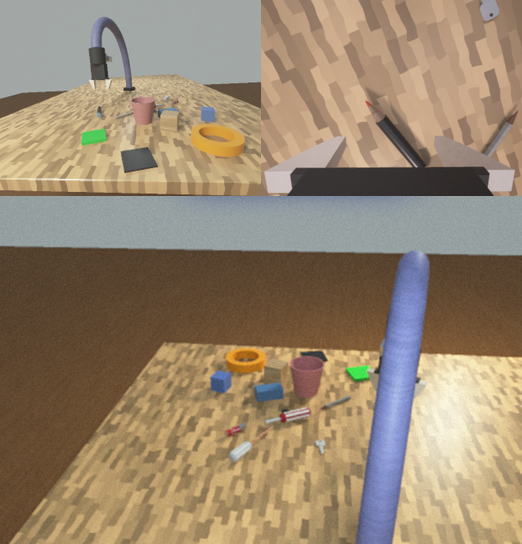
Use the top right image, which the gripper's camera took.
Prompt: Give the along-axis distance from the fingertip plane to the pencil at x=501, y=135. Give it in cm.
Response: 8.8 cm

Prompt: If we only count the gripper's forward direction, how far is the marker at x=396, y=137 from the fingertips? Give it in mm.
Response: 77 mm

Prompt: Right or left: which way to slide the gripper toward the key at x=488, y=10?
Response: right

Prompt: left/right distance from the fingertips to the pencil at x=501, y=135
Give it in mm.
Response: right: 145 mm

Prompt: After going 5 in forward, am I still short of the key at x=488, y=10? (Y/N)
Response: N

